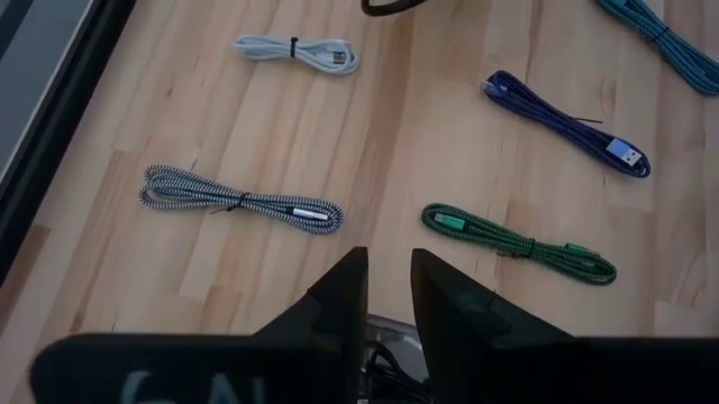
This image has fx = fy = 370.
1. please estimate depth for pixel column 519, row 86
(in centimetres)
approximately 33.5 centimetres
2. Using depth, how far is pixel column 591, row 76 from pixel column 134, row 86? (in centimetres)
approximately 44.1 centimetres
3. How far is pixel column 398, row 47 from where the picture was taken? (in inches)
approximately 14.0 inches
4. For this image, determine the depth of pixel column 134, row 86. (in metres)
approximately 0.329 metres
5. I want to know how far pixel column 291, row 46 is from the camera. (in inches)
approximately 13.0 inches
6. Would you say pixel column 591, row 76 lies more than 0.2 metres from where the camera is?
yes
